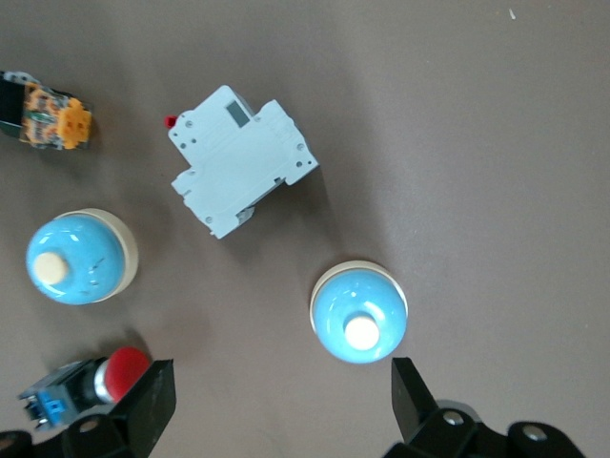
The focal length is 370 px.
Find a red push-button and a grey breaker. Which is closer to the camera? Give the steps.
Red push-button: pixel (109, 377), depth ~ 23.5 cm
Grey breaker: pixel (243, 158), depth ~ 20.6 cm
Depths: 20.6 < 23.5
Closer to the camera: grey breaker
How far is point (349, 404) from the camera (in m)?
0.26
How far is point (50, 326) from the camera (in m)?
0.27
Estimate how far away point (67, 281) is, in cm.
22.2
